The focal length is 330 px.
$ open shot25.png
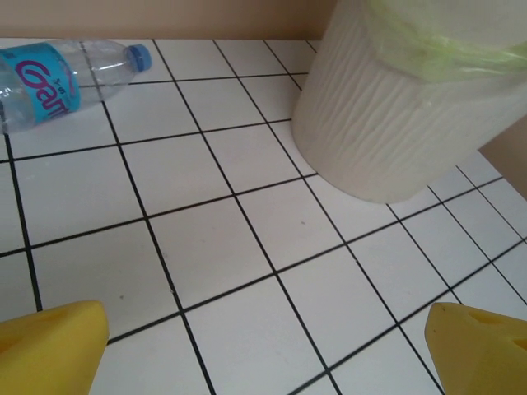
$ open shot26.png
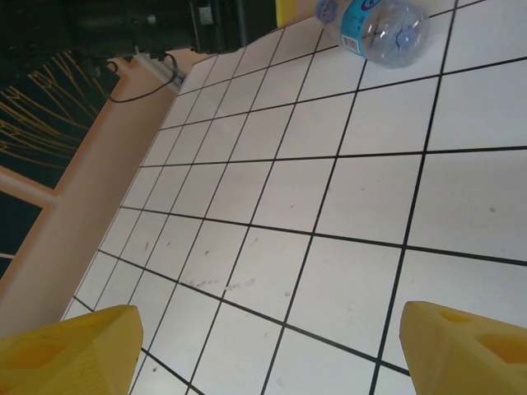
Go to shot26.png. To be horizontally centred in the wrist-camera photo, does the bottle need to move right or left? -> left
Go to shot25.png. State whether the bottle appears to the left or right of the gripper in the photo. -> left
